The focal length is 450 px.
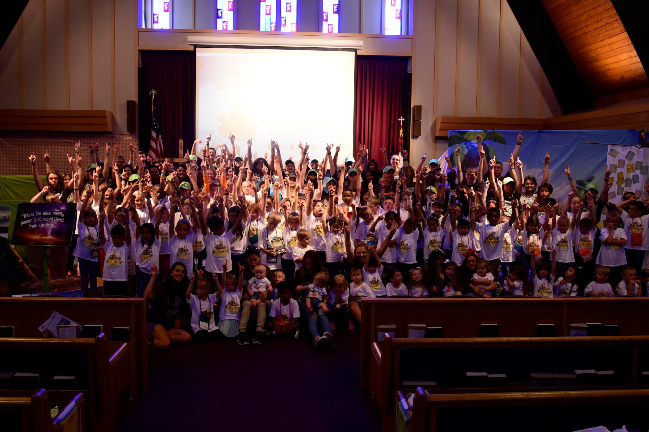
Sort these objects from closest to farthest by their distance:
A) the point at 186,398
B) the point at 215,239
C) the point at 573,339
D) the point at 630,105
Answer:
the point at 573,339 < the point at 186,398 < the point at 215,239 < the point at 630,105

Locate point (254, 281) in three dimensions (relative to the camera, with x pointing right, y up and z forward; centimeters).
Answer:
(-82, -76, 518)

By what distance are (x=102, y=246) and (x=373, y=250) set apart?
324 centimetres

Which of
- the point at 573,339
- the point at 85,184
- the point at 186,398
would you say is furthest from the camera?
the point at 85,184

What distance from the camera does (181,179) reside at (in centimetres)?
740

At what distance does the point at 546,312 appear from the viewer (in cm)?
366

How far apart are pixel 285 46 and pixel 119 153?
4529mm

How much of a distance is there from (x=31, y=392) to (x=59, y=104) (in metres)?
9.40

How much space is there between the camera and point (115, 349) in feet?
11.1

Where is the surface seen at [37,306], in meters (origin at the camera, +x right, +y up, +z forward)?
(-2.25, -0.71, 3.49)

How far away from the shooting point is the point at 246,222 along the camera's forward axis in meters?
5.77

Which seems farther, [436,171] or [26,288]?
[436,171]

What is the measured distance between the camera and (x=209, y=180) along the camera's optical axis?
7.19 metres

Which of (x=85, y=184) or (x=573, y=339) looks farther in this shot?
(x=85, y=184)

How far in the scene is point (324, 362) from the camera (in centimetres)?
425

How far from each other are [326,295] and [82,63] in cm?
865

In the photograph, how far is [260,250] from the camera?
5586mm

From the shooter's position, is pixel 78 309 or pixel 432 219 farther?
pixel 432 219

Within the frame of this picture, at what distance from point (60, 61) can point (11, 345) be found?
31.2 ft

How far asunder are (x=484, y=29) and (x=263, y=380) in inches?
395

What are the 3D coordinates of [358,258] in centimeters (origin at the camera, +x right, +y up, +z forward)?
(42, -52, 549)

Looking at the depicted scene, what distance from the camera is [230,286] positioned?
4918 millimetres

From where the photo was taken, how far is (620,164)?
6.92 metres
